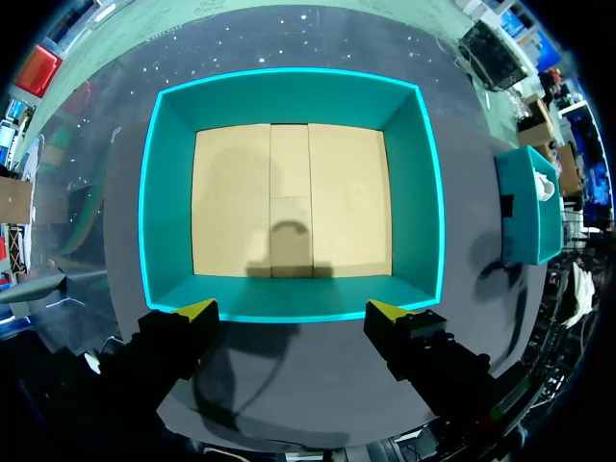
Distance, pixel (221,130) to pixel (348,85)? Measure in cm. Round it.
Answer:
23 centimeters
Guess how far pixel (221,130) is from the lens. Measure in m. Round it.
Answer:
Approximately 0.32 meters.
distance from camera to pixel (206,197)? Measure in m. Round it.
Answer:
Depth: 0.33 meters.
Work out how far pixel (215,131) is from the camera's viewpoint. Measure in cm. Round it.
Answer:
32 centimeters, roughly.
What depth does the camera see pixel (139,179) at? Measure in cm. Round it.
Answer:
32 centimeters or so.
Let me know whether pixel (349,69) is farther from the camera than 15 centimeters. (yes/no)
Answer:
Yes.
